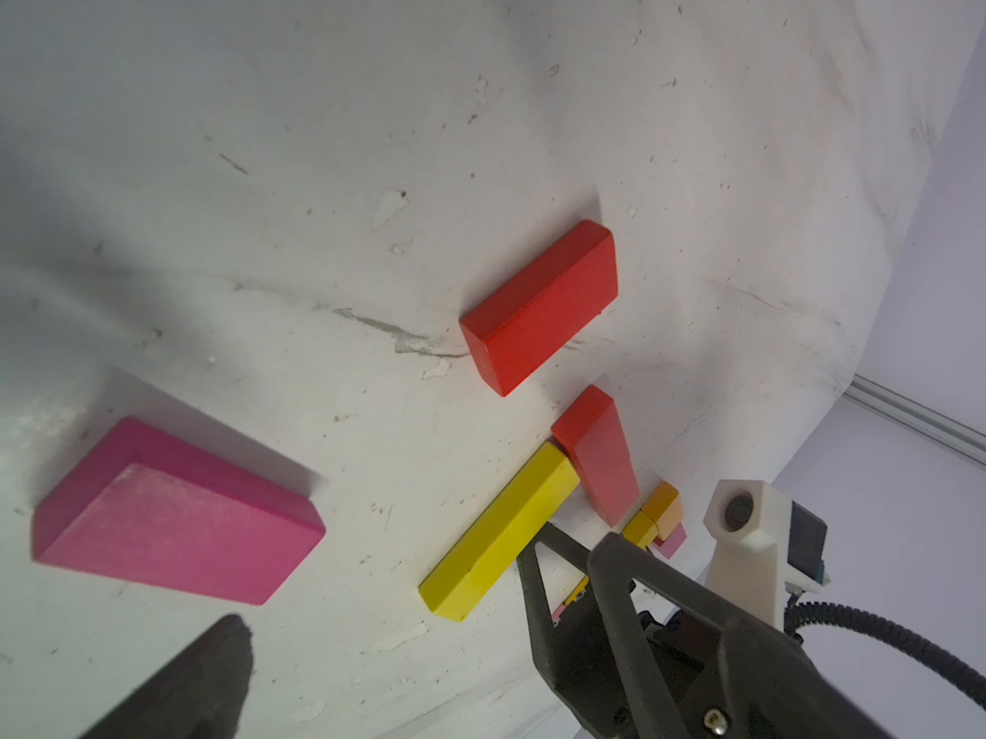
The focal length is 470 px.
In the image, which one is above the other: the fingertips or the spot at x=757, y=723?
the fingertips
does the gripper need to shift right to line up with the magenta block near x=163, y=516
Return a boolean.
false
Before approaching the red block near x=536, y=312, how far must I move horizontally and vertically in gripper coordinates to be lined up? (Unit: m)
right: 0.015 metres; up: 0.034 metres
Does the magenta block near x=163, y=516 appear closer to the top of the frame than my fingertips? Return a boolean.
true
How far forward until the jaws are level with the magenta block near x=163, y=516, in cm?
approx. 2.0 centimetres
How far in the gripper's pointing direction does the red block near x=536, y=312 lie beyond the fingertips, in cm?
approx. 8.7 centimetres
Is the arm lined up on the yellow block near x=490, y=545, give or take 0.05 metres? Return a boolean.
false
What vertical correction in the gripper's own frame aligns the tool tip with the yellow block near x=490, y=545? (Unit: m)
down: 0.073 metres
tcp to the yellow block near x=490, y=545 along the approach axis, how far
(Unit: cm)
approx. 9.6 centimetres
